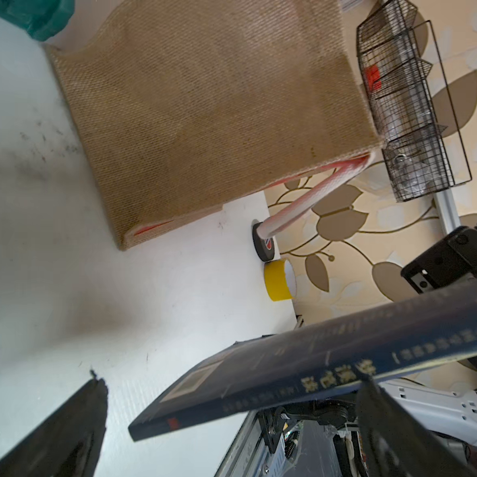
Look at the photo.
If the book is the target, is a leftward correction in the camera view the wrong move?
Options: no | yes

yes

If the left half of the photo were blacked out, could you still see the book?
Options: yes | no

yes

